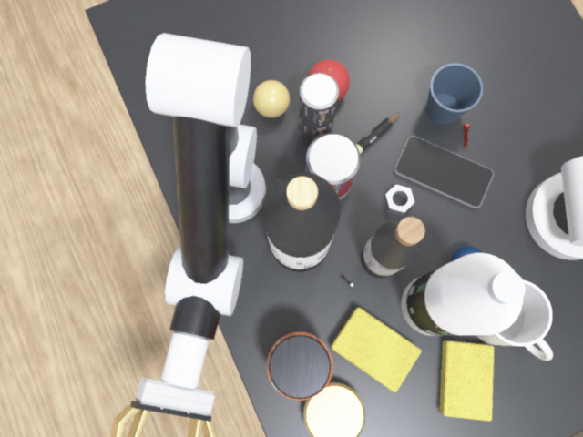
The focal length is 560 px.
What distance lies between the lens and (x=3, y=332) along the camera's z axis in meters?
1.47

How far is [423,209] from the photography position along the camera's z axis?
0.86 m

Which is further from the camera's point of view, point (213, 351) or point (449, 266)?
point (213, 351)

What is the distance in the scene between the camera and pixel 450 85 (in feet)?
2.87

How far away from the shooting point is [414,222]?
2.051ft

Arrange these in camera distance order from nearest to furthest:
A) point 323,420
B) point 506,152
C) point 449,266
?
1. point 449,266
2. point 323,420
3. point 506,152

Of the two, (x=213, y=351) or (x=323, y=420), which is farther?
(x=213, y=351)

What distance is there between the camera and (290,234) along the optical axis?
603mm

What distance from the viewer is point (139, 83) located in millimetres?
911

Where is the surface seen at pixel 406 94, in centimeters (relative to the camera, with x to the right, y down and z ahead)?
(18.5, -20.0, 90.4)

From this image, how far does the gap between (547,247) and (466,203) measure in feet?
0.43

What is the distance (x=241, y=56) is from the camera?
507 mm

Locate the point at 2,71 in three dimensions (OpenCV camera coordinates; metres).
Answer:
(-0.834, -0.424, 1.623)

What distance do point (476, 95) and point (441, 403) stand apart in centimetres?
44.9

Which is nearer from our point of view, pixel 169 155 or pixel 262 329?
pixel 262 329

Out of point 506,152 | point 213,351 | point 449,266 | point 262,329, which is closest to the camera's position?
point 449,266

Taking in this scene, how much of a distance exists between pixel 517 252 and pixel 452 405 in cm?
25.1

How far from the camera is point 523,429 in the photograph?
0.80 m

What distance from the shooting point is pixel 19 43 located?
164.1 cm

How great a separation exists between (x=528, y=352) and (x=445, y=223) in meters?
0.22

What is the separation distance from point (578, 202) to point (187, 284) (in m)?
0.52

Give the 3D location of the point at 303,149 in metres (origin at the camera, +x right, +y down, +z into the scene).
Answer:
(0.019, -0.108, 0.886)

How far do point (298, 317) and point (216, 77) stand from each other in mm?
435
